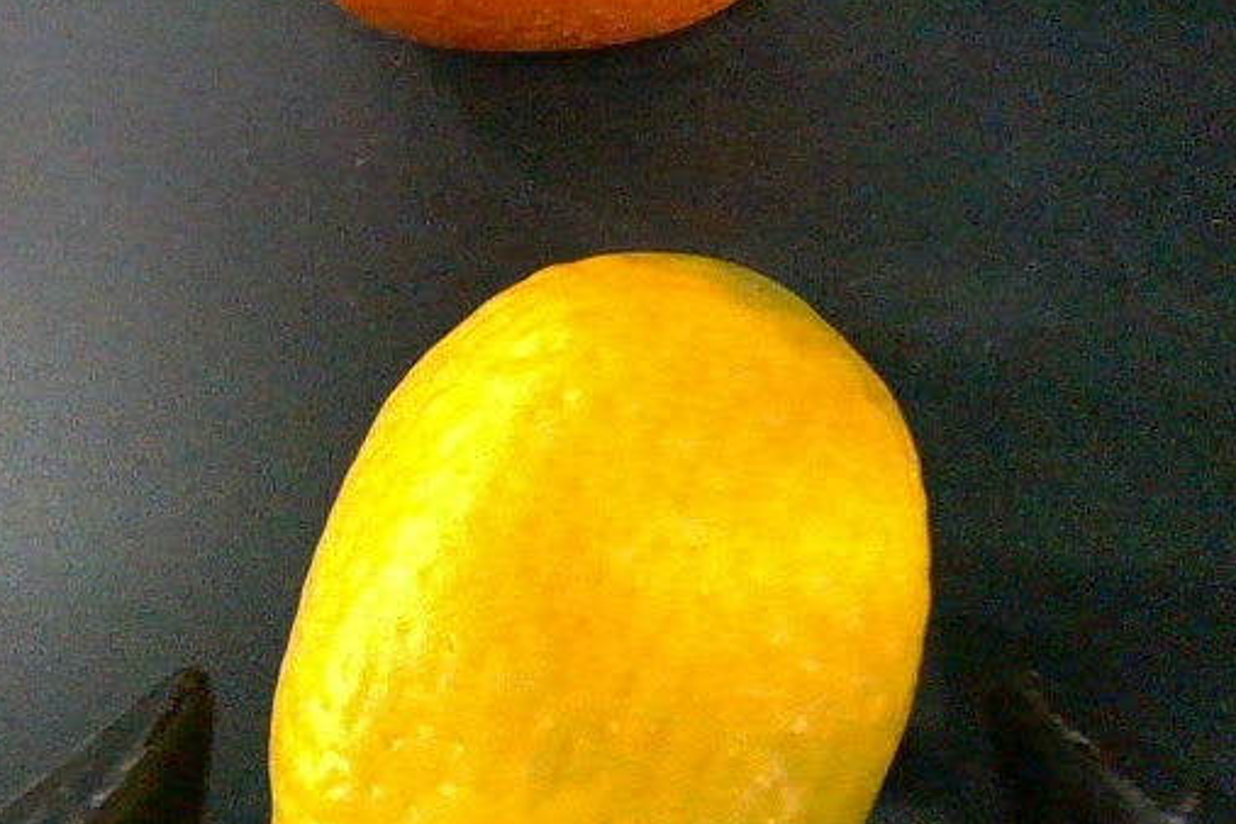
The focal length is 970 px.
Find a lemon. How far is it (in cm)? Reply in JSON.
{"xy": [603, 676], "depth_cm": 6.8}
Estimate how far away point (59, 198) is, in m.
0.139
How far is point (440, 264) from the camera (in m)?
0.130
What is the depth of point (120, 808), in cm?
7.6
